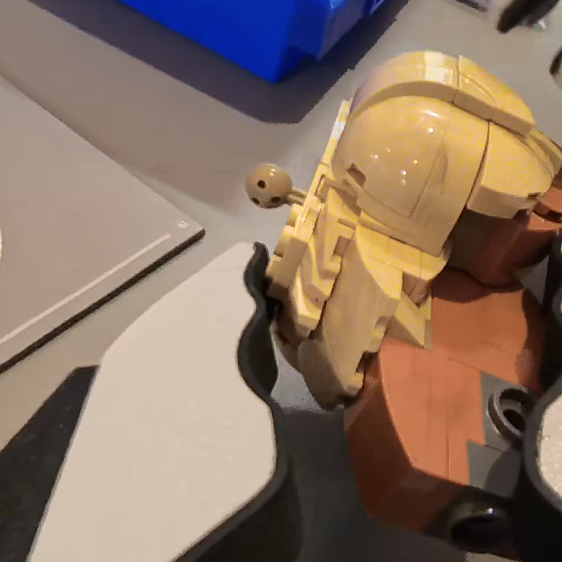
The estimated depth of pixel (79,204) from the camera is 217 millimetres.
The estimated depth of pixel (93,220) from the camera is 215 millimetres.
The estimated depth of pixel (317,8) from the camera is 246 millimetres.
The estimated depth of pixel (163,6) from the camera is 289 millimetres.
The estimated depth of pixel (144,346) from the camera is 100 millimetres.
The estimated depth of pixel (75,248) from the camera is 206 millimetres.
